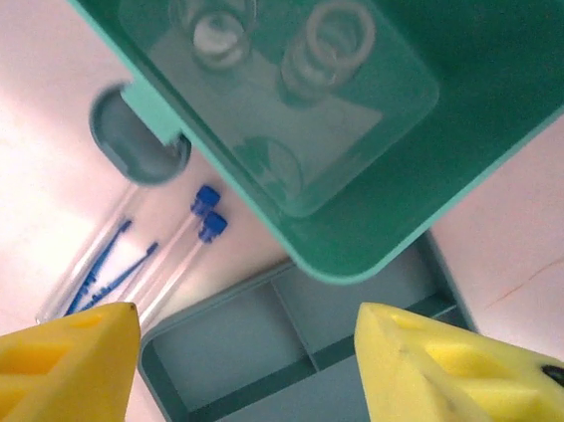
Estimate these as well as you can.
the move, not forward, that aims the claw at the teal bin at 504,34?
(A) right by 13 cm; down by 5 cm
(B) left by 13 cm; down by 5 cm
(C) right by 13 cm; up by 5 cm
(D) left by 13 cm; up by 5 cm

C

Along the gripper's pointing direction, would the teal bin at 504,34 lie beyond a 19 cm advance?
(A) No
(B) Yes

A

